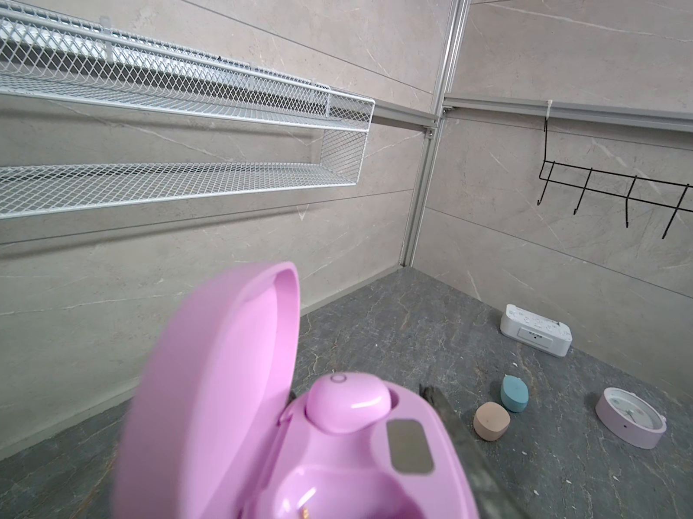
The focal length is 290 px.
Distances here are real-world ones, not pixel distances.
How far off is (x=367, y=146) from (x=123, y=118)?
45.6 centimetres

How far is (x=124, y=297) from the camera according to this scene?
0.413 m

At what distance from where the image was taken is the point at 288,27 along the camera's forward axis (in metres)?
0.435

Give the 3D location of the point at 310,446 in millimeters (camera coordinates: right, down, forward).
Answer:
(-7, 37, 64)

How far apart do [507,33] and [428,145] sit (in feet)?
1.006

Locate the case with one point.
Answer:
[218, 382]

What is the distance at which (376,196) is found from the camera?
0.759 m

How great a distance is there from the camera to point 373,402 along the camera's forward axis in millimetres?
70

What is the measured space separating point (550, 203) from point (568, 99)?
0.222 metres

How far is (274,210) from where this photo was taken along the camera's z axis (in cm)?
54.1

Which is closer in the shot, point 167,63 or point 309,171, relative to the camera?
point 167,63

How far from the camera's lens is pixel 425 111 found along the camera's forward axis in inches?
30.91

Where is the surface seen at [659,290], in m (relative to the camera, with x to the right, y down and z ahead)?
(0.676, 0.062, 0.586)

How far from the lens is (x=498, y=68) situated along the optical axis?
698 mm

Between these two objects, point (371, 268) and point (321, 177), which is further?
point (371, 268)

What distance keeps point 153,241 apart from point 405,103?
0.610 m

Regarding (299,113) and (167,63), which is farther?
(299,113)

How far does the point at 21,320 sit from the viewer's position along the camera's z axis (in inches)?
13.65
